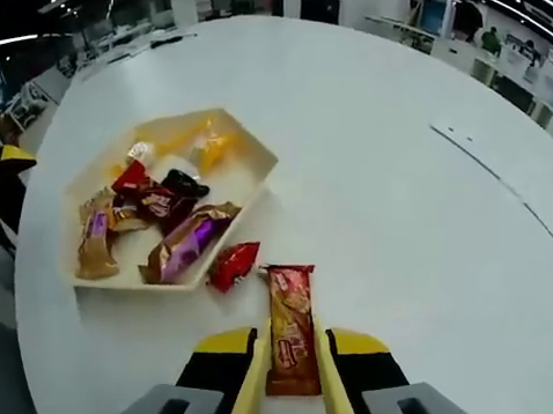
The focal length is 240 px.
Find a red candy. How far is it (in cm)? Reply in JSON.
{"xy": [235, 260], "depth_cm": 15.1}
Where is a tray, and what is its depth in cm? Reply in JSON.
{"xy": [235, 182], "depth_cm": 20.6}
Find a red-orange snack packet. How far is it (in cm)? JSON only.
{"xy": [294, 372], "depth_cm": 11.7}
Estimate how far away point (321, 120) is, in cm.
28.2
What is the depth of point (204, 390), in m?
0.057
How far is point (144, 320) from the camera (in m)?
0.139
